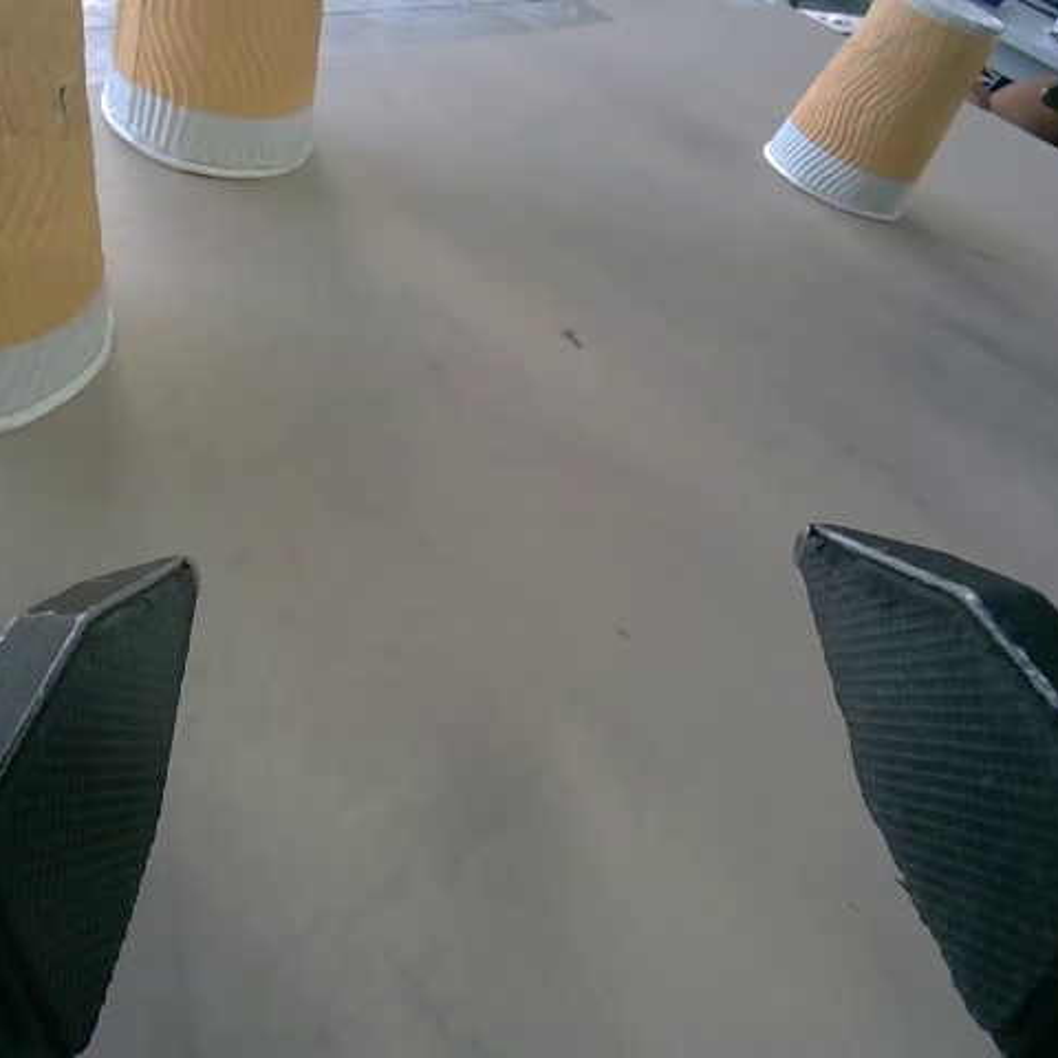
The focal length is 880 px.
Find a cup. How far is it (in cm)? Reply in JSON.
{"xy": [862, 133], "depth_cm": 38.2}
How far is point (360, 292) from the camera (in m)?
0.234
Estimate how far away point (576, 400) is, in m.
0.227
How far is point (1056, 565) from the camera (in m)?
0.239
